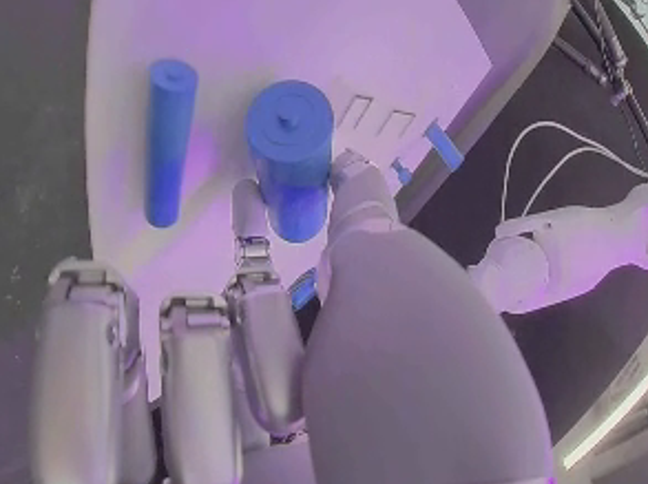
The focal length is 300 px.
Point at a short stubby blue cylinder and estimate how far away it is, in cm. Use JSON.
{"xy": [171, 109], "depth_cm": 7.4}
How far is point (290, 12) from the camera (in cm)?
8.9
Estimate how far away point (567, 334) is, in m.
0.816
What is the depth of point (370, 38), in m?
0.126
